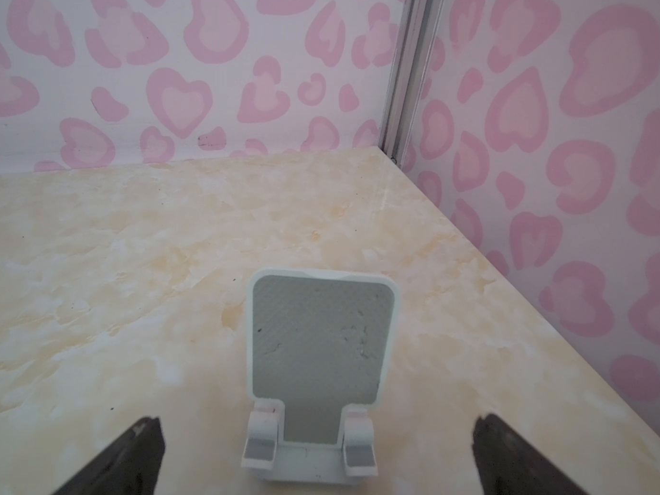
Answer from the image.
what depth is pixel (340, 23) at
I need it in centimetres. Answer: Pixel (340, 23) sits about 39.9 centimetres away.
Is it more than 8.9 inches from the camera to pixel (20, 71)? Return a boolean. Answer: true
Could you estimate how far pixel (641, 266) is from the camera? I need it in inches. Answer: About 10.1 inches from the camera.
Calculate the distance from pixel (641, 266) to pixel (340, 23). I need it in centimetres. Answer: Best guess: 38.1 centimetres.
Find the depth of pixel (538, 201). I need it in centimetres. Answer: I'd estimate 32.4 centimetres.
